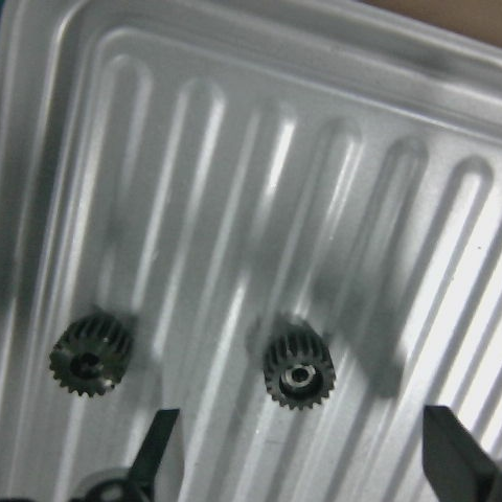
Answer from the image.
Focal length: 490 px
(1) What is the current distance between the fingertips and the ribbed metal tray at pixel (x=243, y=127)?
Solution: 0.097 meters away.
